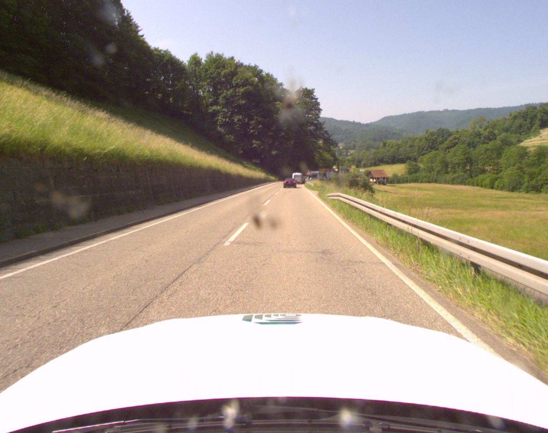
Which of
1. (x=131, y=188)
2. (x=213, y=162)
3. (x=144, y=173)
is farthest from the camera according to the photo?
(x=213, y=162)

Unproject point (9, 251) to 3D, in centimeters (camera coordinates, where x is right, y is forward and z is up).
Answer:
(-549, 753, -69)

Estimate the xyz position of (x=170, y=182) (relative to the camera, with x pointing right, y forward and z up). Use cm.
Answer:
(-602, 2088, 195)

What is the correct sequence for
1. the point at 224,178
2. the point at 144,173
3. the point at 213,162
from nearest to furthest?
the point at 144,173
the point at 213,162
the point at 224,178

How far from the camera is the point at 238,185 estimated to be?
147 ft

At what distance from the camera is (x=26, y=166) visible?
31.4 ft

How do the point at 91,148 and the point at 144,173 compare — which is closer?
the point at 91,148

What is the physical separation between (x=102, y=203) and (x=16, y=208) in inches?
164

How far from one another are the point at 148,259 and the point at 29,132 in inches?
252

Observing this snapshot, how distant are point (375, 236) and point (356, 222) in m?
2.67

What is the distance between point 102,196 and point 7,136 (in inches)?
170

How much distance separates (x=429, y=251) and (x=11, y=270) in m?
7.17

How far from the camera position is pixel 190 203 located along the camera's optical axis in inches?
806

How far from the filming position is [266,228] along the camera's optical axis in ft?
36.1

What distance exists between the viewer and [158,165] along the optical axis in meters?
19.0

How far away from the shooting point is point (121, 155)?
49.0ft

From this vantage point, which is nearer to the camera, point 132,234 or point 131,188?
point 132,234

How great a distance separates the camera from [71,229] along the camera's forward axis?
10529mm

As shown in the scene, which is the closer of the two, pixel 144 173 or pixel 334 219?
pixel 334 219

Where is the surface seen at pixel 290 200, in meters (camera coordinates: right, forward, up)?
(1.01, 23.42, 1.03)

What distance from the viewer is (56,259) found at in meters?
7.15

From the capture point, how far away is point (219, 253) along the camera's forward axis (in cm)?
745

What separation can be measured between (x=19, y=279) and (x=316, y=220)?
30.0 ft
